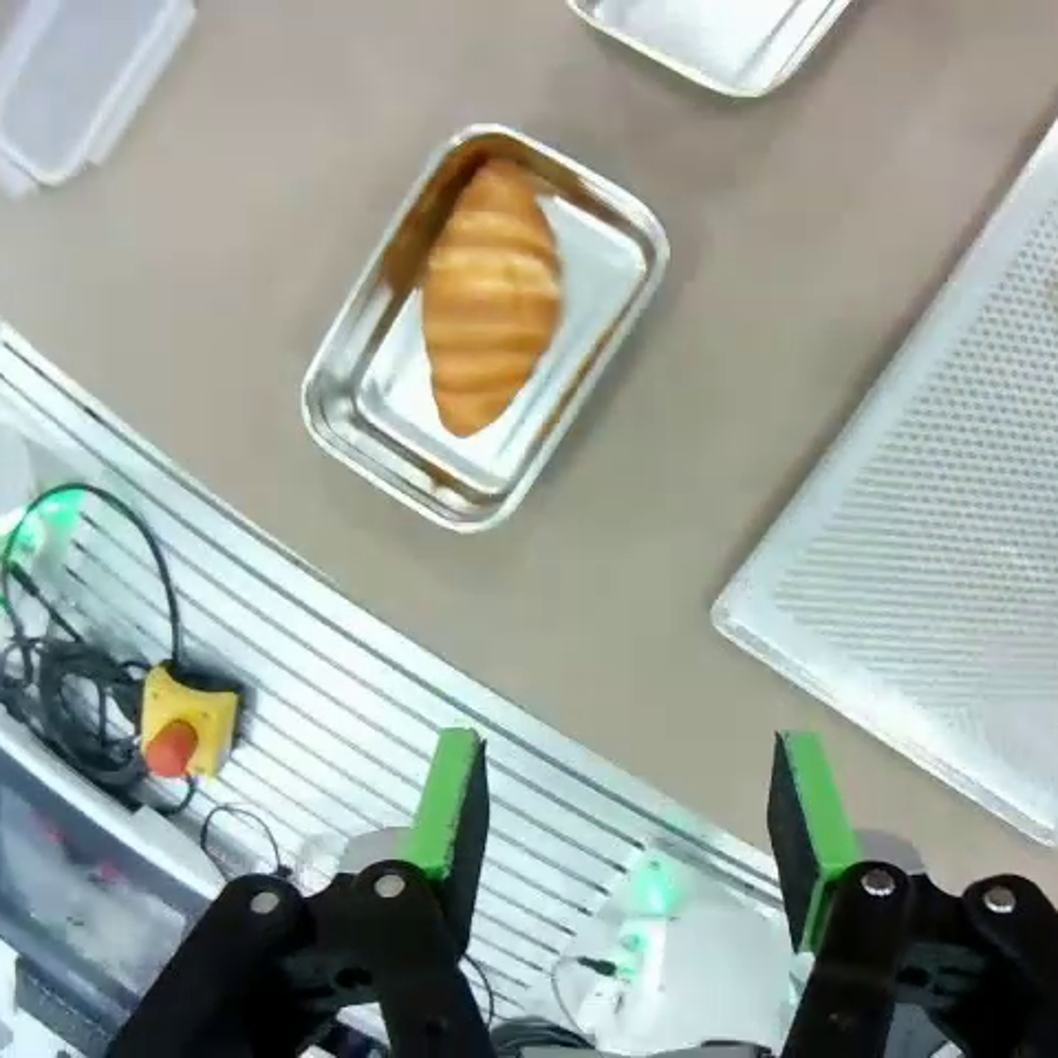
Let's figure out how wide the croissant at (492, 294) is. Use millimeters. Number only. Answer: 71
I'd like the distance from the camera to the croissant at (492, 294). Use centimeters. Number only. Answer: 37.6
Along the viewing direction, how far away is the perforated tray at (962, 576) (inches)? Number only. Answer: 17.5
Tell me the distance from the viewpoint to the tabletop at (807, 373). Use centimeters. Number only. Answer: 42.4
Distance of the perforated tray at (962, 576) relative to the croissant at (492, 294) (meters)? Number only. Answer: 0.307
